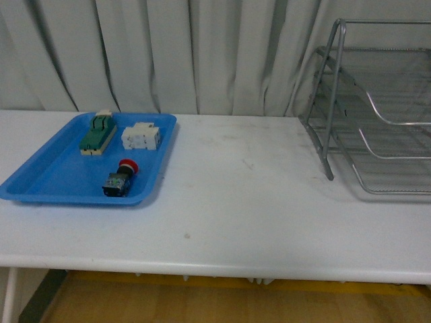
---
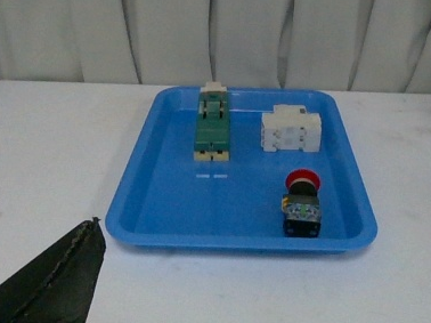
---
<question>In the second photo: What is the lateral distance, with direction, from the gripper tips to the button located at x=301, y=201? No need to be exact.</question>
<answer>54 millimeters right, more or less.</answer>
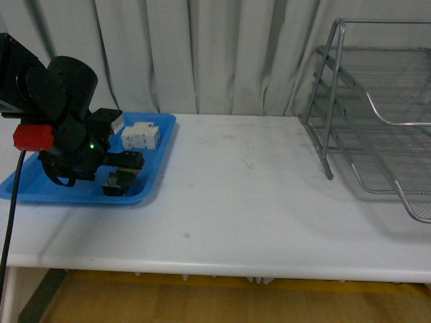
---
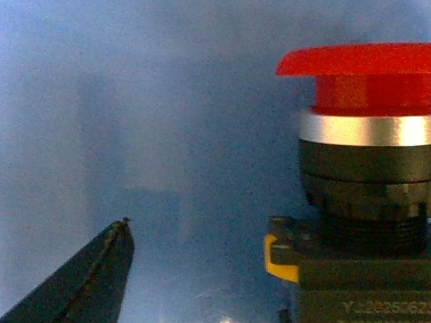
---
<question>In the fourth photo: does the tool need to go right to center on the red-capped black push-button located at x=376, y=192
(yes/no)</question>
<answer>Yes</answer>
